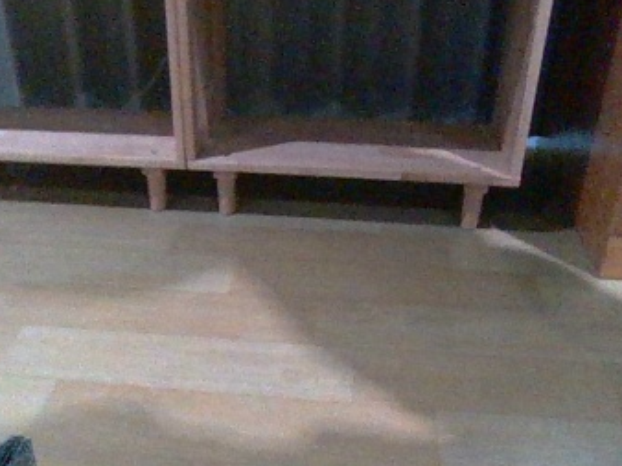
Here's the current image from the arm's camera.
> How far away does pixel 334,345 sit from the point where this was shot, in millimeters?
998 millimeters
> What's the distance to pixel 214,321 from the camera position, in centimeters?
103.4 centimeters
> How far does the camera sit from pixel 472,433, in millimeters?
859 millimeters
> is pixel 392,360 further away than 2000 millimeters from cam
no
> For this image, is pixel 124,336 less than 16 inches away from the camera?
no
